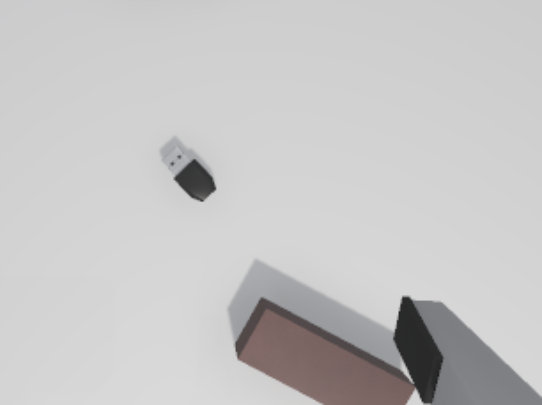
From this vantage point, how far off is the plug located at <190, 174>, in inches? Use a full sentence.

From the lens, the plug located at <190, 174> is about 15.2 inches away.

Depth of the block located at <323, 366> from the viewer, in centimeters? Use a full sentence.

Looking through the camera, the block located at <323, 366> is about 38.7 centimeters away.

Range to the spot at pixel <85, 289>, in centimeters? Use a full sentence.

The distance from the camera to the spot at pixel <85, 289> is 39.5 centimeters.

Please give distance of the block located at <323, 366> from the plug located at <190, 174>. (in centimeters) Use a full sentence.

The vector from the block located at <323, 366> to the plug located at <190, 174> has a length of 12.7 centimeters.

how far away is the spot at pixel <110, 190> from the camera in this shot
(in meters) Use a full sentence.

The range from the camera to the spot at pixel <110, 190> is 0.391 meters.

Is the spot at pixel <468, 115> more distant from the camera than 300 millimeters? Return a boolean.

true

